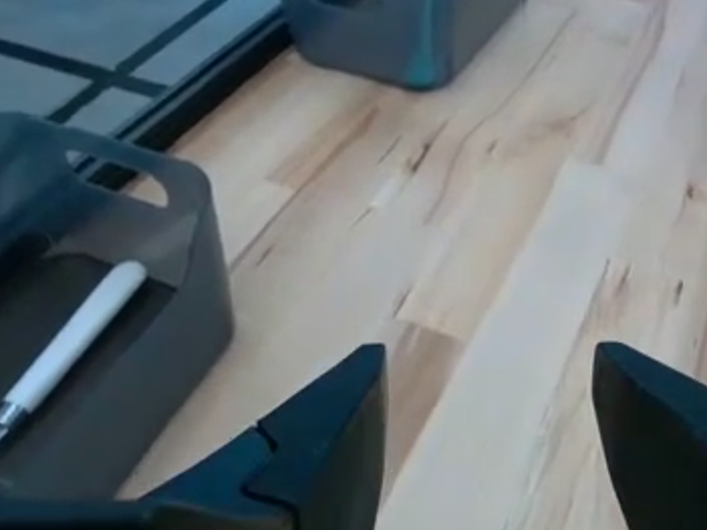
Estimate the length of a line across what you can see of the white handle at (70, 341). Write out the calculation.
Actual size ≈ 8.2 cm
Endpoints: (17, 405), (138, 262)
Size in the image = √((138 − 17)² + (405 − 262)²) = 187 px
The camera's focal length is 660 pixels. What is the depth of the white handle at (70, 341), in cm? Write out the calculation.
Depth = focal length × actual size ÷ size in the image = 660 × 8.2 ÷ 187 = 28.9 cm
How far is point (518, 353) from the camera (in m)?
0.297
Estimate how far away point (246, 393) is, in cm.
28.5
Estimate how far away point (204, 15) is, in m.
2.196
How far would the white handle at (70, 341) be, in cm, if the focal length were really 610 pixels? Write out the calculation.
Depth = focal length × actual size ÷ size in the image = 610 × 8.2 ÷ 187 = 26.7 cm
